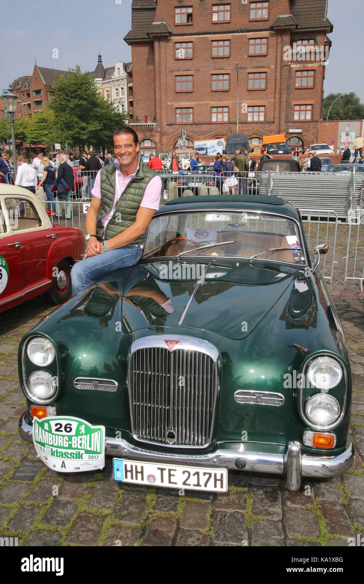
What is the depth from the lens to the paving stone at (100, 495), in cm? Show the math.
Edges: (85, 502), (114, 502)
Physical size across the line of sight ≈ 17.7 cm
Size in pixels = 114 - 85 = 29 px
Focal length ≈ 450 px
Distance = focal length * physical size / size in pixels = 450 * 17.7 / 29 = 274.7 cm
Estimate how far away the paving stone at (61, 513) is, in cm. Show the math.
Edges: (42, 523), (77, 505)
Physical size across the line of sight ≈ 23.3 cm
Size in pixels = sqrt((77 - 42)^2 + (523 - 505)^2) = 39 px
Distance = focal length * physical size / size in pixels = 450 * 23.3 / 39 = 268.8 cm
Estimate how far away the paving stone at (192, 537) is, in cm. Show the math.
Edges: (176, 537), (209, 539)
Physical size across the line of sight ≈ 17.9 cm
Size in pixels = sqrt((209 - 176)^2 + (539 - 537)^2) = 33 px
Distance = focal length * physical size / size in pixels = 450 * 17.9 / 33 = 244.1 cm
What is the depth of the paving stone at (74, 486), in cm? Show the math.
Edges: (58, 489), (90, 489)
Physical size across the line of sight ≈ 20.5 cm
Size in pixels = 90 - 58 = 32 px
Distance = focal length * physical size / size in pixels = 450 * 20.5 / 32 = 288.3 cm
